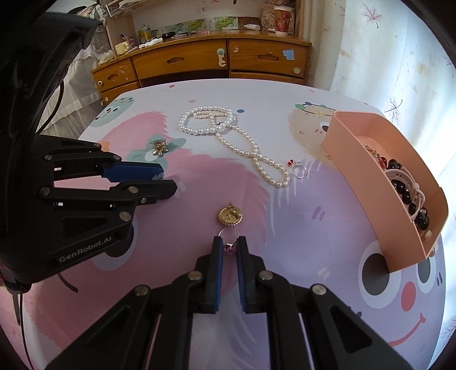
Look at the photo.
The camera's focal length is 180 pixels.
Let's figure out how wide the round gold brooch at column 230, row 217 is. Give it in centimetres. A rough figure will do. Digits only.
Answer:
2
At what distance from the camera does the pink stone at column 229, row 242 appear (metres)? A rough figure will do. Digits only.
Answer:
0.13
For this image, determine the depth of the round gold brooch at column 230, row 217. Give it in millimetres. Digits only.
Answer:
143
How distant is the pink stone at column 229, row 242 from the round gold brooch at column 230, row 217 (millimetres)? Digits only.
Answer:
21
